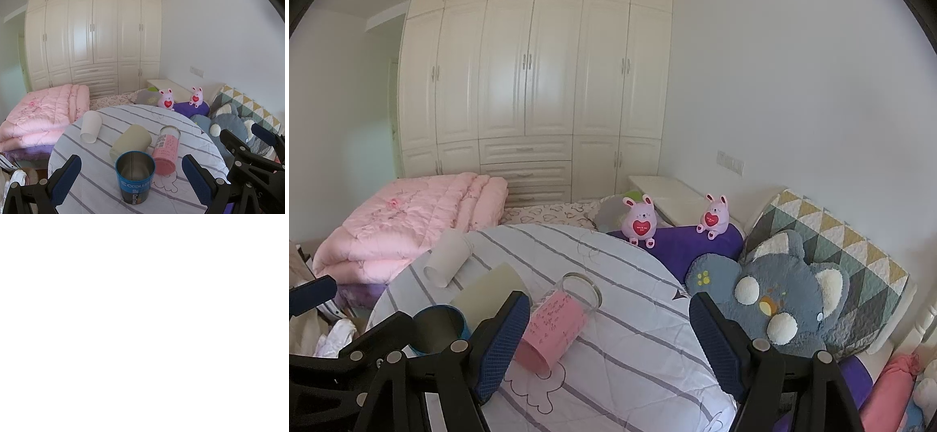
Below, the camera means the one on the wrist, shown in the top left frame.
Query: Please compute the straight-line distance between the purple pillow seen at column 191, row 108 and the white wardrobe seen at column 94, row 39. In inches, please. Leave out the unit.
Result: 67.8
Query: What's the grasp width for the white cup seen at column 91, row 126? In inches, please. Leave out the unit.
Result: 2.5
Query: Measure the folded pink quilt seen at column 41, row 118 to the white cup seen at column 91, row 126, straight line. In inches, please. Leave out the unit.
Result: 26.8
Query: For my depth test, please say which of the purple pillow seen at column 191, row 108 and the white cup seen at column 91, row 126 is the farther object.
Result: purple pillow
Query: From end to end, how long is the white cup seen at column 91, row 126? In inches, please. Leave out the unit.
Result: 4.3
